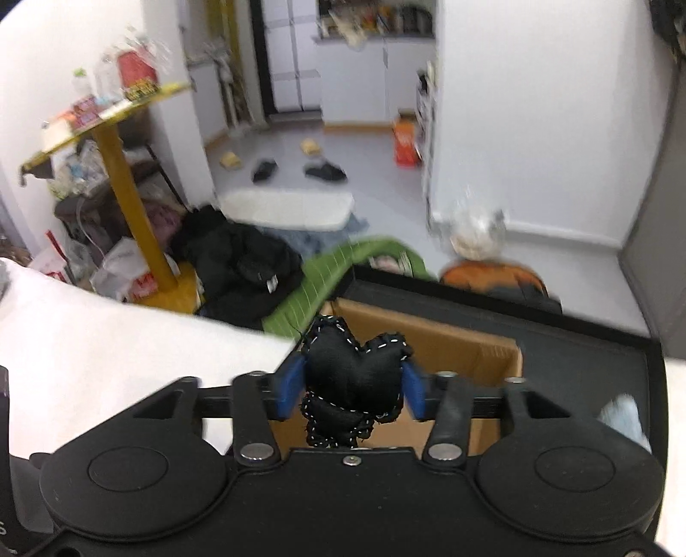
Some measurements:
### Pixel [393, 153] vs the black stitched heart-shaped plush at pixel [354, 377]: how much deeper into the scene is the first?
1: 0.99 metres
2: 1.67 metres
2

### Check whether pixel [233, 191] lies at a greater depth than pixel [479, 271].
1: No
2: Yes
2

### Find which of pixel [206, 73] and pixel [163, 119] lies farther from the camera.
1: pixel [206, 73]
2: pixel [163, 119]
1

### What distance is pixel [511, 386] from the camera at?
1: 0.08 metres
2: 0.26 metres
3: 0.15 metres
1

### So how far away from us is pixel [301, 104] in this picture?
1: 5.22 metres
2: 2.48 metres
2

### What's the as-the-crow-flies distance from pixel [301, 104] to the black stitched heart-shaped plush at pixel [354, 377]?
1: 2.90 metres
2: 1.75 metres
1

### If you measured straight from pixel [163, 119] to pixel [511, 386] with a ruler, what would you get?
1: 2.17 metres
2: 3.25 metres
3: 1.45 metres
3

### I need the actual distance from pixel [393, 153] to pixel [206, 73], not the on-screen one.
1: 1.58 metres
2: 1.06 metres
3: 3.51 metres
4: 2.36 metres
1

